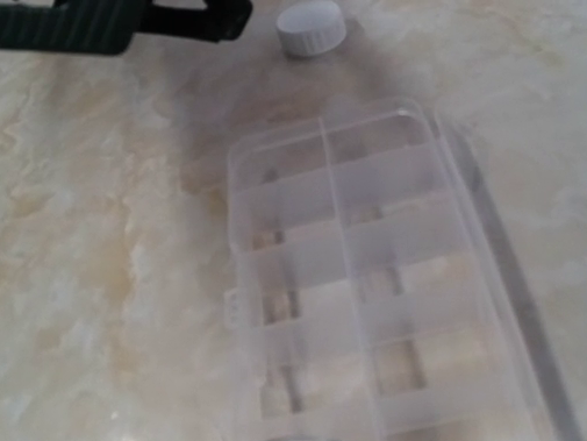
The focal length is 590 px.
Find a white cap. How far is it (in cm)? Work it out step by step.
Pixel: (310, 28)
Endpoints: (280, 36), (343, 20)
Span in pixels = √((343 − 280)² + (36 − 20)²) = 65 px
Real span ≈ 2.8 cm
Distance = focal length × real span ÷ span in pixels = 590 × 2.8 ÷ 65 = 25.4 cm
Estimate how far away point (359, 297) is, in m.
0.167
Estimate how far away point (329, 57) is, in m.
0.244
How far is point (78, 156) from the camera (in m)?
0.251
